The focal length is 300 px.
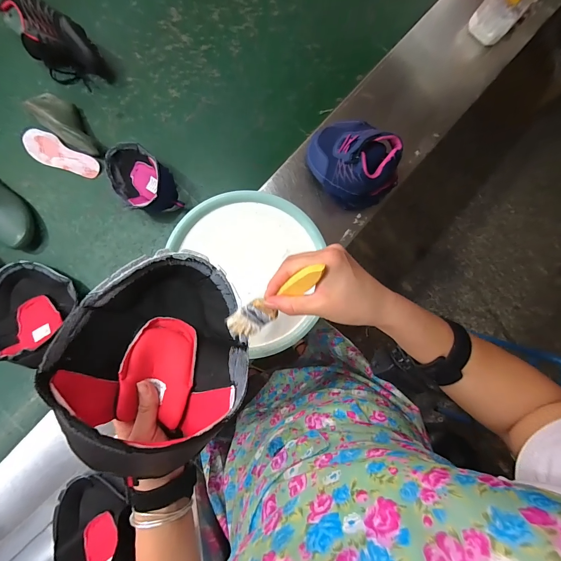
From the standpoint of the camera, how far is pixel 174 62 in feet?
2.31

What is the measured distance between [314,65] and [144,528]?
3.017 feet

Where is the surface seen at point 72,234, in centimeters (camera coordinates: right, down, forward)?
(-46.5, -10.4, 66.4)

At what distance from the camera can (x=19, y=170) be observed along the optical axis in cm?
65.8

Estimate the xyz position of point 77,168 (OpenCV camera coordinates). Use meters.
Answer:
(-0.455, -0.251, 0.666)

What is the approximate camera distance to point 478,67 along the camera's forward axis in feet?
2.38

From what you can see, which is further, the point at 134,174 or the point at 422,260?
the point at 422,260

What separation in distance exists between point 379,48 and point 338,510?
0.98 metres

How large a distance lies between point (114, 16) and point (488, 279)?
1.74 metres

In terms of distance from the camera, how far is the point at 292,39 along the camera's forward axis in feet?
2.38

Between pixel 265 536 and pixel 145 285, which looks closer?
pixel 265 536

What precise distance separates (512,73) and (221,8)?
1386 mm

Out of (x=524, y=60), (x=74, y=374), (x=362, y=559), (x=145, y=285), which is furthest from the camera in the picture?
(x=524, y=60)

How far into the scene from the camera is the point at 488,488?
190mm

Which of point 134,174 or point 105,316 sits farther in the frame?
point 134,174

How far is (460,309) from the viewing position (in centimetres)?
143.8

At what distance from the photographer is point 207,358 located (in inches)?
13.60

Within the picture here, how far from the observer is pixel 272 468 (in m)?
0.36

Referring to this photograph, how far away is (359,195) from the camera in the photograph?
0.62 meters

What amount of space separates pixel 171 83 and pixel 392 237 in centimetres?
102.4

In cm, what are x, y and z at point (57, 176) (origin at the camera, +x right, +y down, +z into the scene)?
(-49.9, -23.3, 66.8)

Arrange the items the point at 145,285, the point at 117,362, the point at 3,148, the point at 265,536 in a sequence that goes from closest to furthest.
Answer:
the point at 265,536 → the point at 117,362 → the point at 145,285 → the point at 3,148

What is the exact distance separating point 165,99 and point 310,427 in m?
0.75
